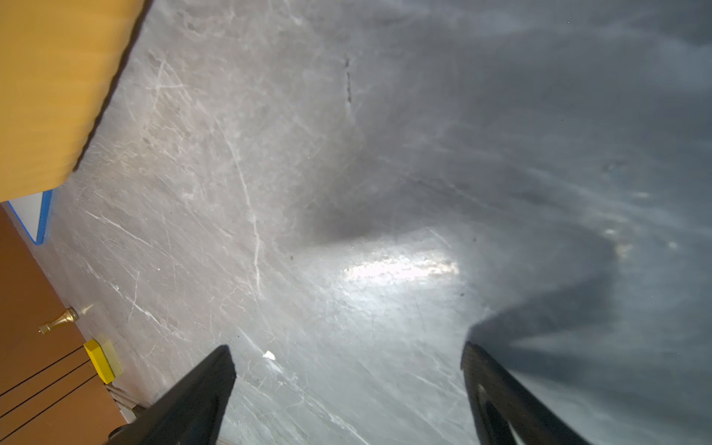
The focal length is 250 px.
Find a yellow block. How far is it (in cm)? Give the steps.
Position in the image: (100, 362)
Opposite edges: (89, 340), (110, 382)
Apparent size = sqrt((110 - 89)^2 + (382 - 340)^2) = 47 px
Real size ≈ 9.0 cm
Depth = focal length * real size / apparent size = 250 * 9.0 / 47 = 47.9 cm
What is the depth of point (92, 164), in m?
0.217
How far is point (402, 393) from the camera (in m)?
0.127
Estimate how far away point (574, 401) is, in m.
0.087
